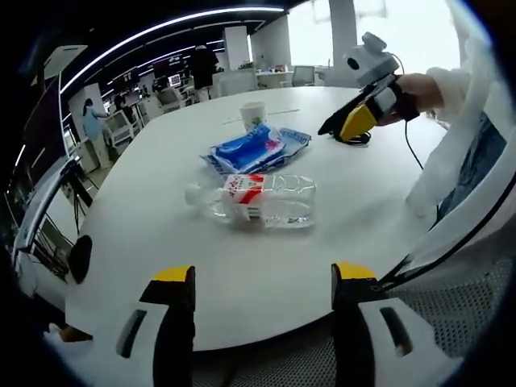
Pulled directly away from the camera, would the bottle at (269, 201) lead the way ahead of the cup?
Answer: No
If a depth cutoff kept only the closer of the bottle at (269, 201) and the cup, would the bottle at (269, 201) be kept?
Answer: Yes
